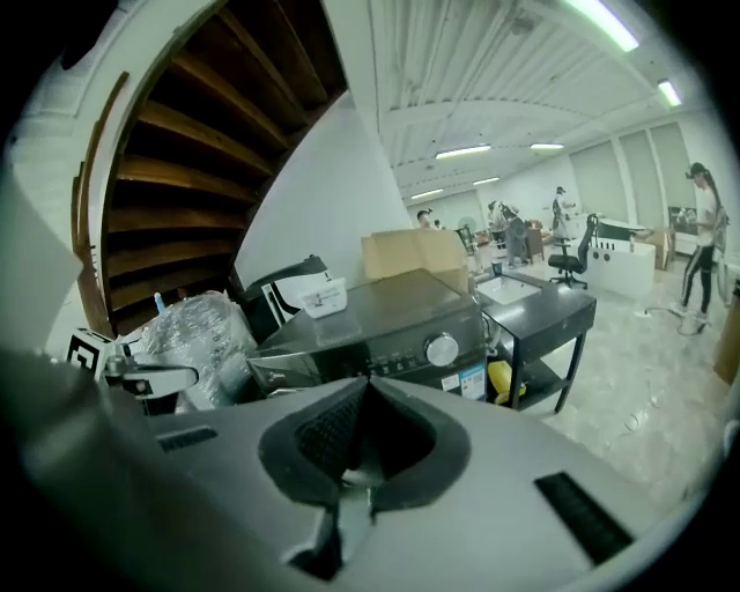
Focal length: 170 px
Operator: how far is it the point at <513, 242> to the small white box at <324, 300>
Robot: Roughly 428.3 cm.
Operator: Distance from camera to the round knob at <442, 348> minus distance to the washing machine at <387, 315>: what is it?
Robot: Roughly -9.6 cm.
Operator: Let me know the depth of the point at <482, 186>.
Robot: Roughly 440.0 cm.
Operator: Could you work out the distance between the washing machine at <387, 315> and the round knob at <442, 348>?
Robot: Roughly 14.5 cm.
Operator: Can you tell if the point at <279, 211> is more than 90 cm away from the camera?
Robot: Yes.
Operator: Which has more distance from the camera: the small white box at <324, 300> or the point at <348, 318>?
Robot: The small white box at <324, 300>.
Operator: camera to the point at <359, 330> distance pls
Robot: Roughly 37.4 cm.
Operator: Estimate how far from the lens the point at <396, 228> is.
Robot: Roughly 147.1 cm.
